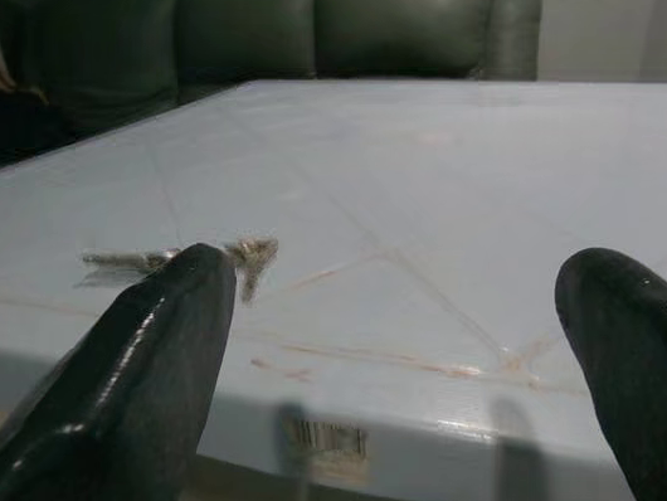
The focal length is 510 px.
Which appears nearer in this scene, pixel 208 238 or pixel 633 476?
pixel 633 476

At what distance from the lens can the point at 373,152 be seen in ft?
1.614

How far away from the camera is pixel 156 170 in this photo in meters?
0.464

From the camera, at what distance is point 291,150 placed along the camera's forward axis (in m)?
0.509

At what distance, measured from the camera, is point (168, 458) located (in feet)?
0.231

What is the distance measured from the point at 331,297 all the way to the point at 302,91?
2.158 ft

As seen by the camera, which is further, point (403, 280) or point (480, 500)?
point (403, 280)

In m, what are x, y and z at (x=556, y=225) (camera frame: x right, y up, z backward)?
(0.140, 0.016, -0.315)

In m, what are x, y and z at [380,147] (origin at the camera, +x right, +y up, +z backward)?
(0.046, 0.102, -0.505)

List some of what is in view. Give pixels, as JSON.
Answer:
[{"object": "keys", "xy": [154, 261]}]

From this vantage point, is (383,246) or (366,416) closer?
(366,416)

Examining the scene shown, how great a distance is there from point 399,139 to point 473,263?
0.937 ft

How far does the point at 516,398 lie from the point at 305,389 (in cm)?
7.8

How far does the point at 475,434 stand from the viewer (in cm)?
17.0

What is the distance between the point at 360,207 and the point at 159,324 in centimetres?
29.6

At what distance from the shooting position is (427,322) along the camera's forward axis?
0.228 meters

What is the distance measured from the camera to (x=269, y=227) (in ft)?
1.092

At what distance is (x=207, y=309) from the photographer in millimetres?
86
